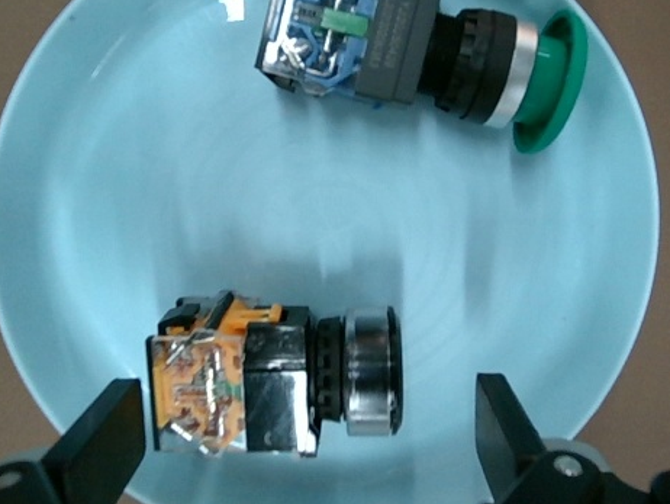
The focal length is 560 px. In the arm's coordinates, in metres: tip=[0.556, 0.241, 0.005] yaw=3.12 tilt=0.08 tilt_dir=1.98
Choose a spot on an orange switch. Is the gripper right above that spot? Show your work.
Orange switch: pixel (273, 379)
Spot straight below the gripper: (312, 387)
Offset right in the picture ≈ -0.009 m
Offset up in the picture ≈ 0.012 m
Picture right, in the arm's axes = (cos(yaw), sin(yaw)) = (cos(3.12), sin(3.12)) = (-1.000, 0.022)
Picture up, in the arm's axes = (-sin(yaw), cos(yaw)) = (-0.022, -1.000)
Move = offset right × picture right + offset up × picture up = -0.009 × (-1.000, 0.022) + 0.012 × (-0.022, -1.000) = (0.009, -0.012) m
New position = tip + move = (0.556, 0.241) + (0.009, -0.012) = (0.565, 0.229) m
Length of the move = √(0.009² + (-0.012)²) = 0.015 m
Lined up (within 0.02 m)? 0.015 < 0.02, so yes
